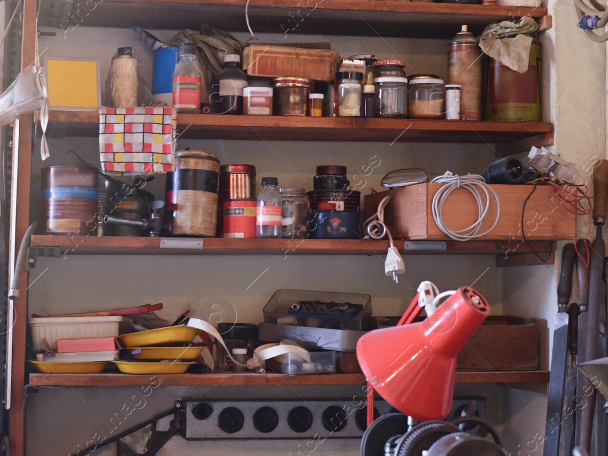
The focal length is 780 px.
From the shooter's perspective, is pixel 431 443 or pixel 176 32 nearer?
pixel 431 443

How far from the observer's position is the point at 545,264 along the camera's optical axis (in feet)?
8.45

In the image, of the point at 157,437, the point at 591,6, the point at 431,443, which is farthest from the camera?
the point at 157,437

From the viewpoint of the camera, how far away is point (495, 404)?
9.60 feet

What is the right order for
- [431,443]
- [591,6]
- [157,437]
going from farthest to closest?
[157,437], [591,6], [431,443]

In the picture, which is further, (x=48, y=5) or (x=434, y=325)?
(x=48, y=5)

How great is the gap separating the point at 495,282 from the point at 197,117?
4.29 ft

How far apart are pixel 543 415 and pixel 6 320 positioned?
1.81 metres

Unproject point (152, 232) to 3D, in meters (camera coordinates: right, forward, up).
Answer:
(-0.48, 2.50, -0.02)

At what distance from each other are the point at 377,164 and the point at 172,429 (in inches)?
47.3

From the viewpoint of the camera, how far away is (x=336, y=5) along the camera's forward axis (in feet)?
8.26

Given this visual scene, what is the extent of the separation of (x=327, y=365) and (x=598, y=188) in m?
1.03

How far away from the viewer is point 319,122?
2.51 meters

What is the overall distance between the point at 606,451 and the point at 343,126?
1.27 m

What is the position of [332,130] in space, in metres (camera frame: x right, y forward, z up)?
(0.10, 2.60, 0.33)

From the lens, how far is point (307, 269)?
2.87 metres

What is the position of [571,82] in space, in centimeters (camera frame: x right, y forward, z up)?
(89, 255, 48)

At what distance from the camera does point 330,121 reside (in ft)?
8.24

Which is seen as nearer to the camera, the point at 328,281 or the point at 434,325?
the point at 434,325

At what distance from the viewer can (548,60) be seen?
259 centimetres

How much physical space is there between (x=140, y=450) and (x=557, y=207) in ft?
5.39

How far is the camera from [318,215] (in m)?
2.53

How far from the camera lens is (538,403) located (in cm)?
262
